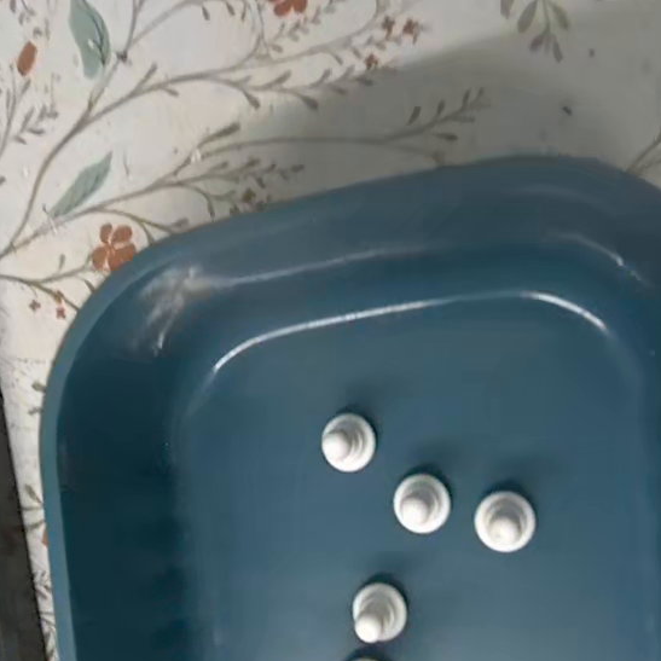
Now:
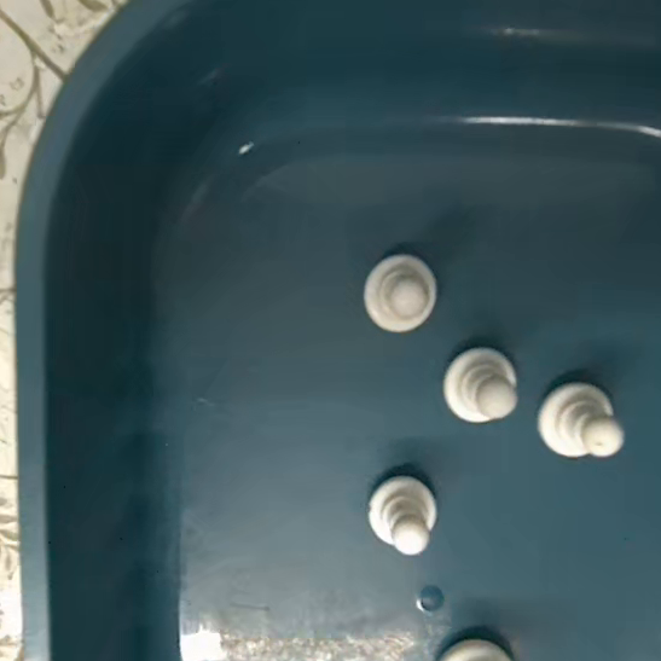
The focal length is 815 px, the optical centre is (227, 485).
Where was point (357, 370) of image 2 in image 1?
[328, 504]
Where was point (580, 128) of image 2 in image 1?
[463, 302]
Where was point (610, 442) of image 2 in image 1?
[516, 536]
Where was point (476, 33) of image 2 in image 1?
[341, 262]
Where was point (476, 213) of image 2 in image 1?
[397, 375]
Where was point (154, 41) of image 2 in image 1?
[108, 317]
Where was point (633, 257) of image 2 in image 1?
[526, 388]
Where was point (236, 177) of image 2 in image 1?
[222, 378]
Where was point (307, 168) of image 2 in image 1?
[270, 364]
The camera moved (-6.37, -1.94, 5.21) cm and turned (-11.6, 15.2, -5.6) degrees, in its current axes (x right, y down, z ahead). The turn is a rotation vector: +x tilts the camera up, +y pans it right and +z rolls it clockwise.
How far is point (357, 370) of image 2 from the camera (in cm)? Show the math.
Same point in image 1: (328, 504)
Lens distortion: small, but non-square pixels can throw off triangulation
Depth by eye ≈ 19.2 cm
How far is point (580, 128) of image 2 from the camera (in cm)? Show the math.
Same point in image 1: (463, 302)
Lens distortion: small, but non-square pixels can throw off triangulation
Depth by eye ≈ 17.5 cm
